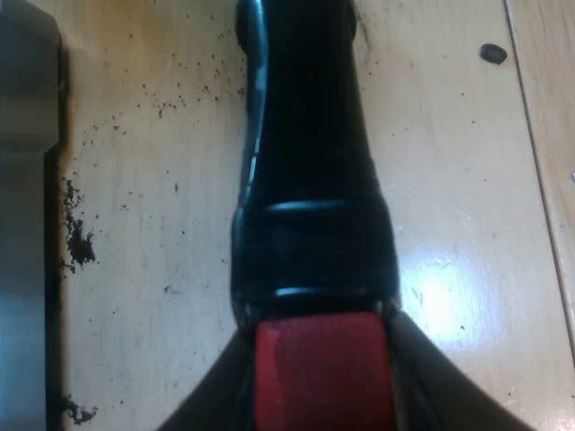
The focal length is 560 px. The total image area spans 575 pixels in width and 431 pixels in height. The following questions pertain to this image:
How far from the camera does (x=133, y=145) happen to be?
1.003 feet

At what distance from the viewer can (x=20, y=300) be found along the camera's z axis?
0.251 m

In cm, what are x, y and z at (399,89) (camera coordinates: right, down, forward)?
(5.6, -6.3, 28.5)

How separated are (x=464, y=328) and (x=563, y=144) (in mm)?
98

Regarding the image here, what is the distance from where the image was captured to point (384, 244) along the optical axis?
0.098 m

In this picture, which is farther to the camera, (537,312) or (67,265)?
(67,265)

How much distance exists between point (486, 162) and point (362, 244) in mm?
192

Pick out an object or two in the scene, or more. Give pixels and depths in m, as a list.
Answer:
- dark handle [310,161]: 0.106 m

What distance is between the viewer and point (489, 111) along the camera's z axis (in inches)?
10.76

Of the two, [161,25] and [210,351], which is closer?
[210,351]

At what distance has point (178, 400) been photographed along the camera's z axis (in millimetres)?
85

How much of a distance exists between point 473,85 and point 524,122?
0.030 meters

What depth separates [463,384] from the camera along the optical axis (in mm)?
87

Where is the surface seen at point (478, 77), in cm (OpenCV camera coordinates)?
(9.3, -6.7, 27.9)

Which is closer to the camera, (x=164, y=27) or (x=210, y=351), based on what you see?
(x=210, y=351)

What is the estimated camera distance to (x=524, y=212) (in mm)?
259

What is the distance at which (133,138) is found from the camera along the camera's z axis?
12.08 inches
